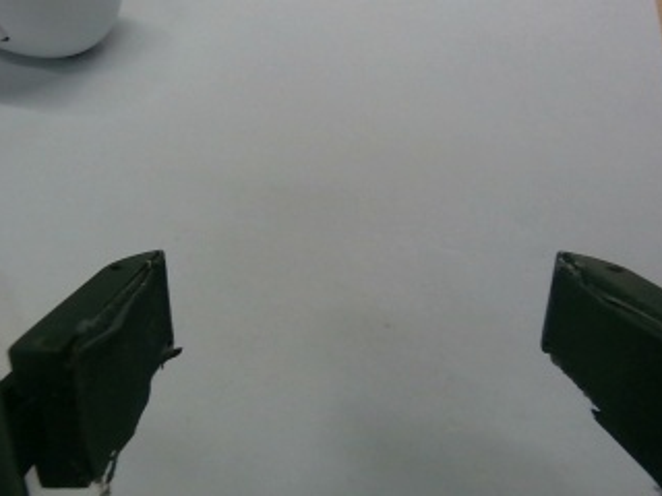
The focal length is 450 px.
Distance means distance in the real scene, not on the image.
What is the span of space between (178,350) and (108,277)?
0.278 ft

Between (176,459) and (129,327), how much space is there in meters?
0.084

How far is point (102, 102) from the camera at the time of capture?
9.02 inches

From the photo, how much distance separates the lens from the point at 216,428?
144mm

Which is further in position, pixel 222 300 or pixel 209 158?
pixel 209 158

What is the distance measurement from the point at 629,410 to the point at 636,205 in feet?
0.545

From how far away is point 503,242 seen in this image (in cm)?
19.1

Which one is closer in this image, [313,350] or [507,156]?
[313,350]

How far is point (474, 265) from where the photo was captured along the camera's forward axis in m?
0.184

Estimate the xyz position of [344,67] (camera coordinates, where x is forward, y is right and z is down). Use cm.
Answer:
(25.3, 0.7, -10.2)

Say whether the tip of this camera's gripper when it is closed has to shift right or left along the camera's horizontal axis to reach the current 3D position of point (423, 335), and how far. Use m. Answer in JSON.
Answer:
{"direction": "right", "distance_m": 0.028}

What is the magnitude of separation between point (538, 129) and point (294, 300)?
15.6 cm

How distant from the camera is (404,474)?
0.459ft

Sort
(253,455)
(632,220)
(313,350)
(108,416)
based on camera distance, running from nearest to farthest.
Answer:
(108,416) < (253,455) < (313,350) < (632,220)

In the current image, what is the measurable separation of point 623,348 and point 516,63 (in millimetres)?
232

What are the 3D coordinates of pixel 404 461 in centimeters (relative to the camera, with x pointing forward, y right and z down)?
(14.2, 2.3, 6.8)

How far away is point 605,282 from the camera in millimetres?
79

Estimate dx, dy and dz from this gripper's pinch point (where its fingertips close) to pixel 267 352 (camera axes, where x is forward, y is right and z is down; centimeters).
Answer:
(4.6, -2.8, 3.1)

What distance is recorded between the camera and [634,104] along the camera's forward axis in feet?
0.804

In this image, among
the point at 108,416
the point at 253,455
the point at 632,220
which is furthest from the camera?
the point at 632,220

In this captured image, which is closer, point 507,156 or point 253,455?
point 253,455

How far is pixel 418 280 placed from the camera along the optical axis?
179 mm

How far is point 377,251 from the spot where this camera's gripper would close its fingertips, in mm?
74

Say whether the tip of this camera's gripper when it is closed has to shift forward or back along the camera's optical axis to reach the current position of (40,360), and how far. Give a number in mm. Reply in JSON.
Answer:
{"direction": "back", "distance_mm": 53}

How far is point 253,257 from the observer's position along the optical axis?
18.0 centimetres

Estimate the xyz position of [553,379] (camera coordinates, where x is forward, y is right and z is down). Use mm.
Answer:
(159, 78, 46)

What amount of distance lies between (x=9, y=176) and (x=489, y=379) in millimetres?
220
